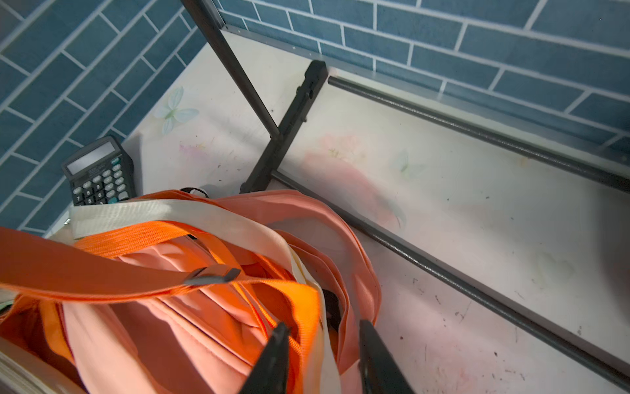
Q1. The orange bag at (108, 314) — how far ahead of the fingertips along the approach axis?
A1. 2.4 in

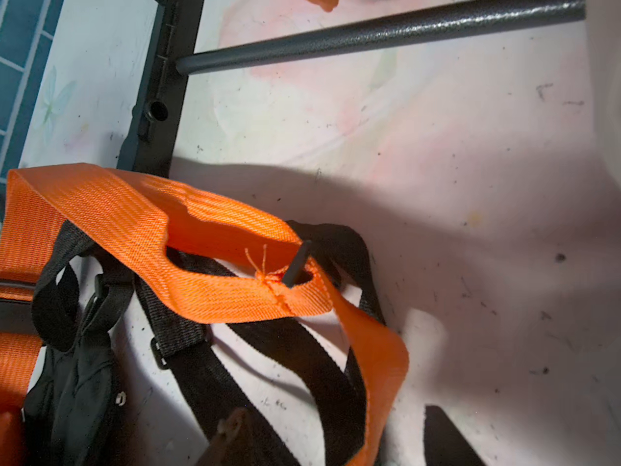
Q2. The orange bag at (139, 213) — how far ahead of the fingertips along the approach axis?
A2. 4.4 in

